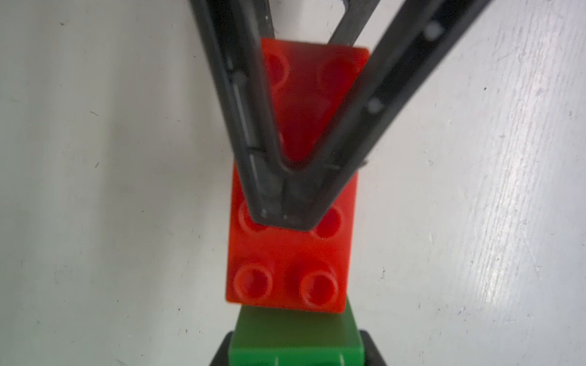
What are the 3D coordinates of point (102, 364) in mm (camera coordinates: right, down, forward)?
(-140, 125, 251)

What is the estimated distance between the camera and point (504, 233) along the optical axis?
211mm

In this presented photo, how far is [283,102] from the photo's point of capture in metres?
0.077

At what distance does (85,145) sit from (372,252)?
20.9 cm

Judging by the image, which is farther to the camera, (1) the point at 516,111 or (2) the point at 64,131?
(2) the point at 64,131

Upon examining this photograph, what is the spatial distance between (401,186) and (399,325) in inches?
3.56

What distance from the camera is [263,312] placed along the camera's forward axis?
0.089 metres

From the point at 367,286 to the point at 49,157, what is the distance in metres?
0.237

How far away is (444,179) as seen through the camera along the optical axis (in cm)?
21.0

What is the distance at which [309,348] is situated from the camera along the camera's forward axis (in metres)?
0.075

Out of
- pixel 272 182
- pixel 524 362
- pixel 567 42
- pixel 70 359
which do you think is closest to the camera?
pixel 272 182

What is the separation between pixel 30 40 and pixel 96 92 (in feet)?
0.186

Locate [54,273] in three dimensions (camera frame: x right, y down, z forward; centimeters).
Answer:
(-17.3, 6.1, 24.4)

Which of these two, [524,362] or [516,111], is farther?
[524,362]

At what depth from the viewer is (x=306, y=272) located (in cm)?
8.0

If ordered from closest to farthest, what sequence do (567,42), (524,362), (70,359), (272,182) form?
(272,182)
(567,42)
(524,362)
(70,359)

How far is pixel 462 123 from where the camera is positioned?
0.669ft

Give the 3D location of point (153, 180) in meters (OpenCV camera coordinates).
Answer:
(-0.096, -0.002, 0.227)

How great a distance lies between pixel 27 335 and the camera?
25.3 cm

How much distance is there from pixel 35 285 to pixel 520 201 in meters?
0.343

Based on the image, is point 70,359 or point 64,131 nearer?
point 64,131

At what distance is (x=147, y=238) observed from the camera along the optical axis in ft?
0.765

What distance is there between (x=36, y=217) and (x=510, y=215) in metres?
0.327
